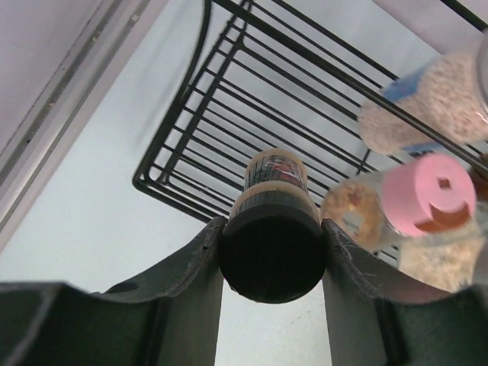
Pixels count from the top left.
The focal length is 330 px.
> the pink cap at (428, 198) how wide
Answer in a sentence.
That'd be about 5.5 cm.
